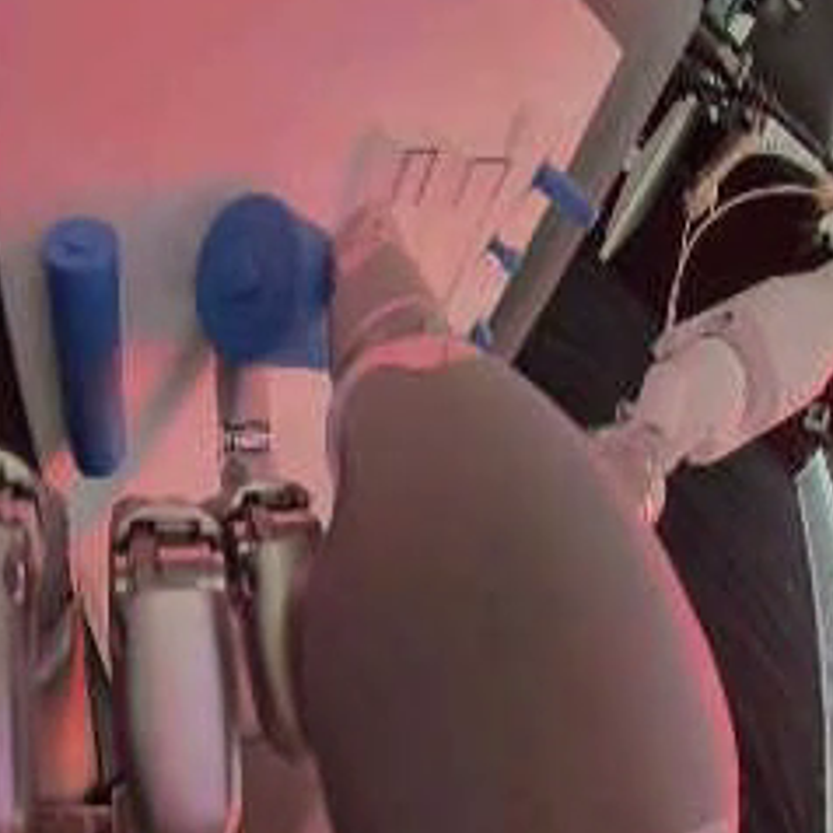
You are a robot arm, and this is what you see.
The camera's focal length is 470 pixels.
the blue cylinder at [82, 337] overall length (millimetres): 47
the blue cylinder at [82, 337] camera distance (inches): 3.0
